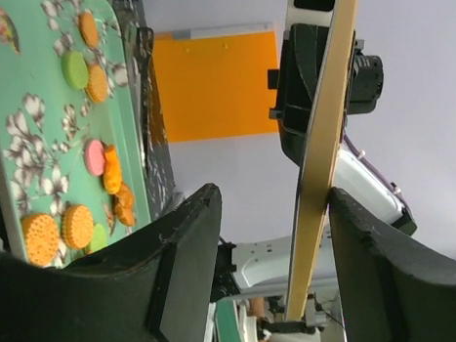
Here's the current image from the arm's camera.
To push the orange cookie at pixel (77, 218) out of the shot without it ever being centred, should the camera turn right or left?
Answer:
right
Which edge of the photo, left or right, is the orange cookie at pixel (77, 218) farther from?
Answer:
right
